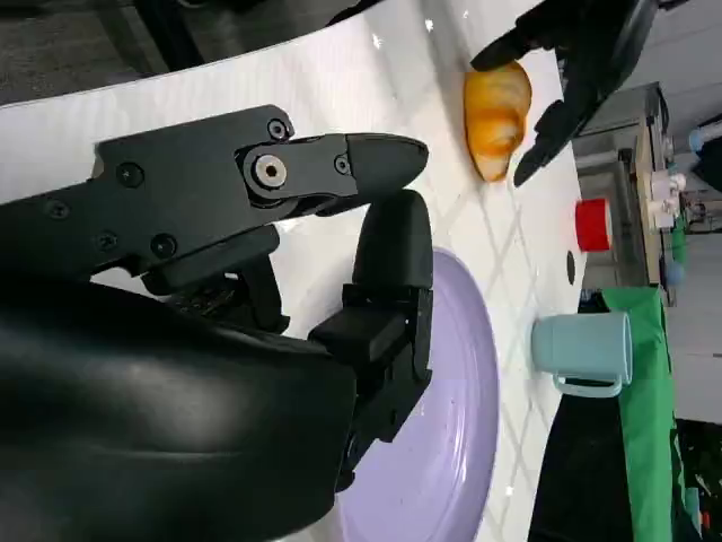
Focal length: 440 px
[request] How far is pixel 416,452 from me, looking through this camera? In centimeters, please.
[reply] 28.6 cm.
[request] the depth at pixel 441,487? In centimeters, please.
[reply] Estimated at 30.4 cm.
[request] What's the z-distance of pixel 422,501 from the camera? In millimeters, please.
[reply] The camera is 284 mm from pixel 422,501.
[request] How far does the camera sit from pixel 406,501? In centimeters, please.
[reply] It's about 27.0 cm away.
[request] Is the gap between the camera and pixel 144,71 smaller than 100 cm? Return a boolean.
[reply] true
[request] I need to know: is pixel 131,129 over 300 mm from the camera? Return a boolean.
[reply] false
